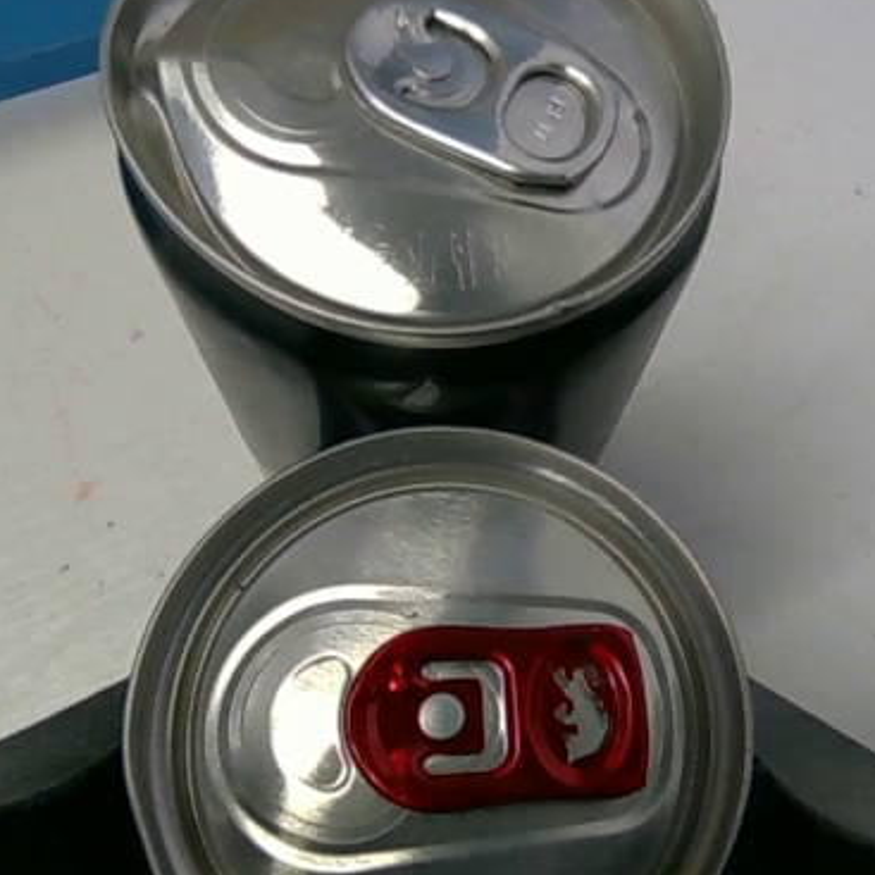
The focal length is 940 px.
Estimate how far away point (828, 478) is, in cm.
23.5
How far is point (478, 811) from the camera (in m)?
0.078
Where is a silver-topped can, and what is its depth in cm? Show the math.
Location: (420, 156)
Endpoints: (129, 199), (714, 199)
Apparent size = 714 − 129 = 585 px
Actual size ≈ 5.1 cm
Depth = focal length × actual size / apparent size = 940 × 5.1 / 585 = 8.2 cm
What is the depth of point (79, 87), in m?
0.252
